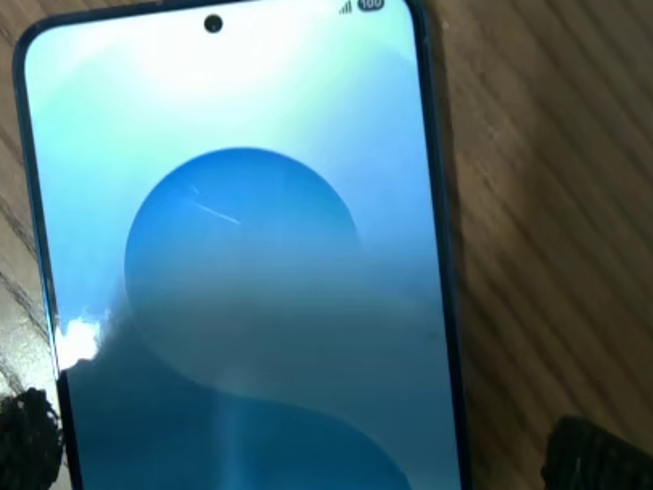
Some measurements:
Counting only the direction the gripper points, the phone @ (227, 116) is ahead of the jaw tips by 30 millimetres.
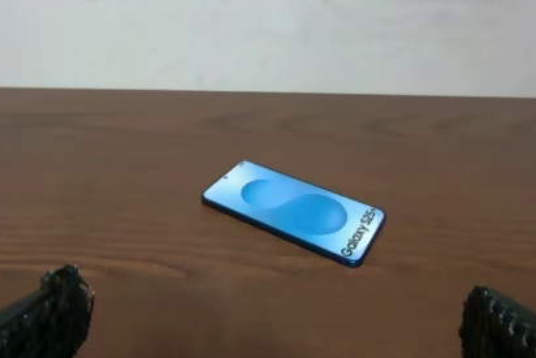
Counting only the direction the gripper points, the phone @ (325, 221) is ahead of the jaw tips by 238 millimetres.
